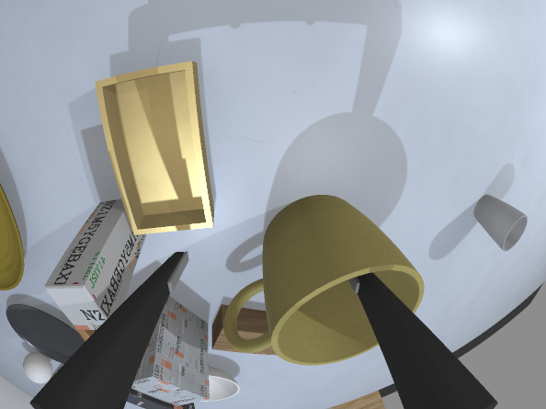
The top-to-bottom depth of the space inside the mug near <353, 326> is 8cm.
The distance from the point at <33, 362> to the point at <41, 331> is 9cm.
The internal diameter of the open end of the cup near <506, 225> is 4cm.
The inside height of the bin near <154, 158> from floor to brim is 2cm.
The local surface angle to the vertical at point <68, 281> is 1°.
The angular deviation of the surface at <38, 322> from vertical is 90°.
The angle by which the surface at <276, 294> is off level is 88°.
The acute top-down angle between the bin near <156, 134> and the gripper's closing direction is 87°.
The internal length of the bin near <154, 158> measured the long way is 9cm.
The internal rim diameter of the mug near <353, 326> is 9cm.
